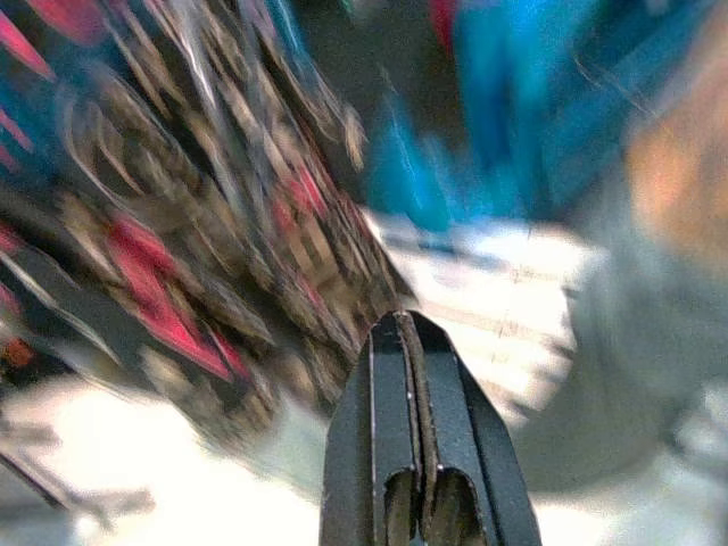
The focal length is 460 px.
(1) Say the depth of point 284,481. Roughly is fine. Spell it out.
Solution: eight hundred twenty-seven millimetres
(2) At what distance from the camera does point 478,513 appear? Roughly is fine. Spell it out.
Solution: sixty-six millimetres
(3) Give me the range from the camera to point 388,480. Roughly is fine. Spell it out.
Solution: sixty-seven millimetres
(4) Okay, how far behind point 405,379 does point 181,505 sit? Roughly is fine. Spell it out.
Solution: seven hundred seventy-seven millimetres
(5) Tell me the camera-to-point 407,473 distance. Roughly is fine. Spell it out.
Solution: sixty-eight millimetres
